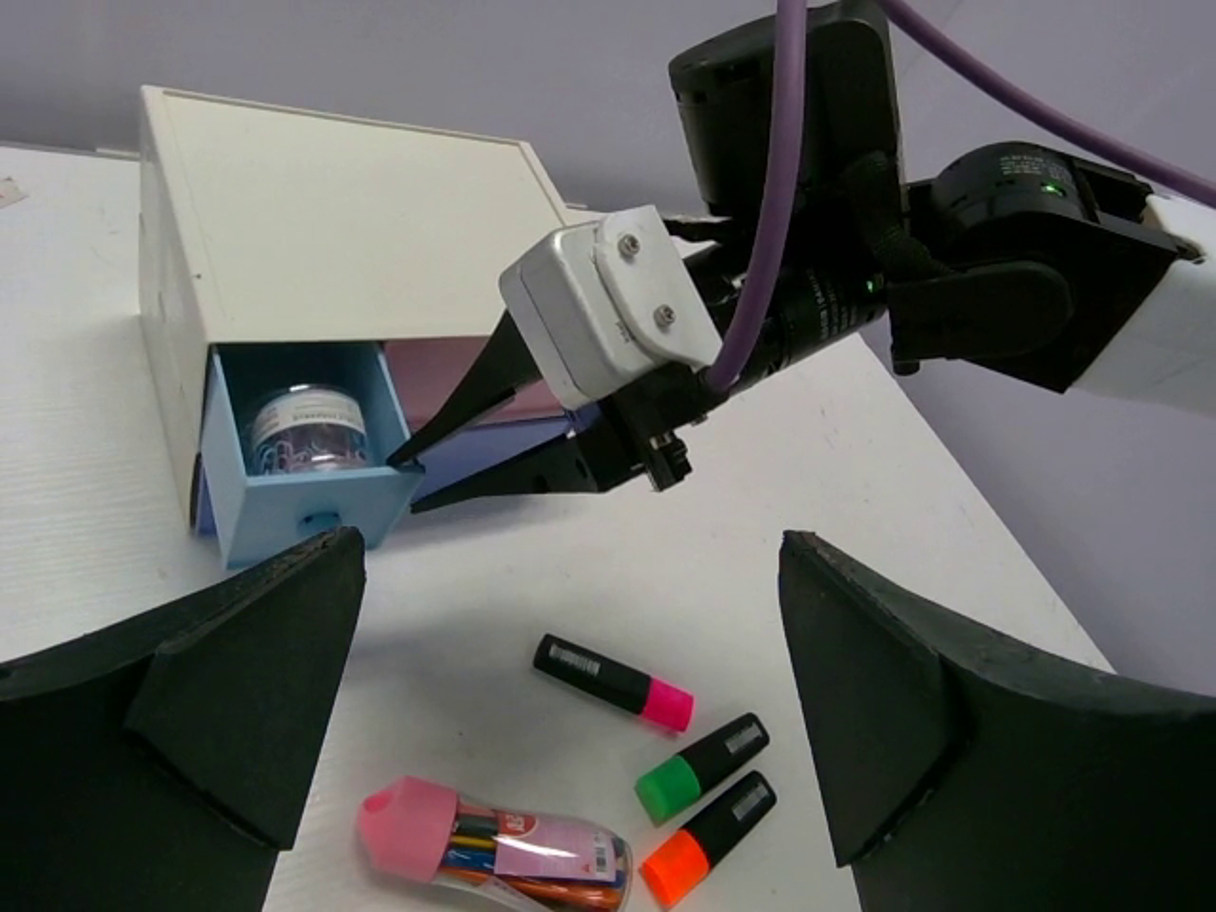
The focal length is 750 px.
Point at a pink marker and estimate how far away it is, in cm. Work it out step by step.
Location: (584, 669)
Opposite edges: (539, 650), (690, 716)
Size in the image = sqrt((690 - 539)**2 + (716 - 650)**2) = 165 px
Physical size ~ 10.5 cm
Distance from the camera = focal length * physical size / size in the image = 750 * 10.5 / 165 = 47.7 cm
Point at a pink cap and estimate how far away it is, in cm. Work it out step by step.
Location: (407, 817)
Opposite edges: (360, 813), (447, 839)
Size in the image = sqrt((447 - 360)**2 + (839 - 813)**2) = 91 px
Physical size ~ 4.3 cm
Distance from the camera = focal length * physical size / size in the image = 750 * 4.3 / 91 = 35.4 cm
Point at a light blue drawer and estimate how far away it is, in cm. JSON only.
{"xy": [263, 513], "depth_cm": 30.2}
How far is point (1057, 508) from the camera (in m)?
0.792
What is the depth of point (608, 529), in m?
0.551
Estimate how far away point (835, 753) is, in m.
0.113
